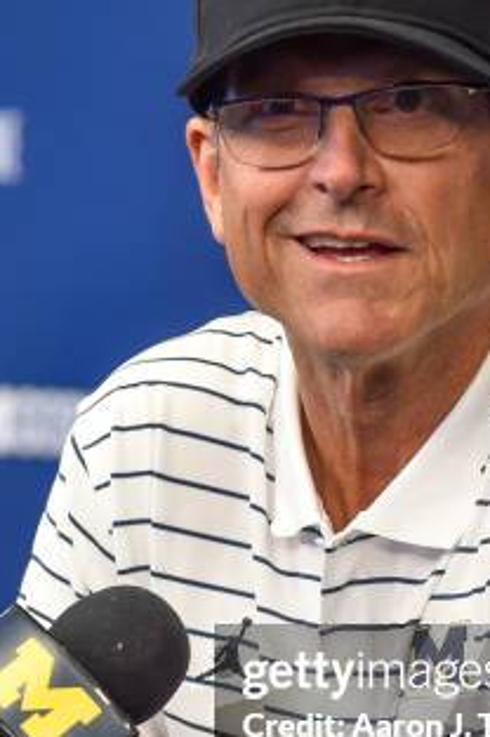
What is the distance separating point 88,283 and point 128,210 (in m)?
0.11

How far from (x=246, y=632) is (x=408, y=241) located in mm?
467

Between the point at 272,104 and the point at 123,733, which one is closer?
the point at 123,733

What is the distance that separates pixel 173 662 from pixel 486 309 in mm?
1154

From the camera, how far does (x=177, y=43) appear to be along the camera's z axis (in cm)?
691

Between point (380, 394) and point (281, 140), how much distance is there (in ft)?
1.00

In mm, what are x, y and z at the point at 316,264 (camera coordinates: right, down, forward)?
(64, -93, 5130)

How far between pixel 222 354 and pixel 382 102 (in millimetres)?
725

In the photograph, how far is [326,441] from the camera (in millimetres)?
5495

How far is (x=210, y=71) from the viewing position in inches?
204

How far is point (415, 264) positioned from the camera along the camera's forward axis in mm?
5118

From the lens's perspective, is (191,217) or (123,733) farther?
(191,217)

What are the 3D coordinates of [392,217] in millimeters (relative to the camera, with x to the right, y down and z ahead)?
(131, -134, 5099)

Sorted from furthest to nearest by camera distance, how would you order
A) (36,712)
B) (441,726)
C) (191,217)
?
(191,217)
(441,726)
(36,712)

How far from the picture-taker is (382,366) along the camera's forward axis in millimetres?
5265

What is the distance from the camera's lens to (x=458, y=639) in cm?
507

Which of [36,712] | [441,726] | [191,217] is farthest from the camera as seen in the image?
[191,217]

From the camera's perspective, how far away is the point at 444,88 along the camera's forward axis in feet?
16.8

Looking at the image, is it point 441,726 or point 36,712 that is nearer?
point 36,712

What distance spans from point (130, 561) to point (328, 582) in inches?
13.4

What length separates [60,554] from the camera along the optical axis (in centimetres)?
567

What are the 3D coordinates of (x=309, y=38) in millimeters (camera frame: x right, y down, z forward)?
(58, -294, 5110)

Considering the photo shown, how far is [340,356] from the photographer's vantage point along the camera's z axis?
17.0 feet
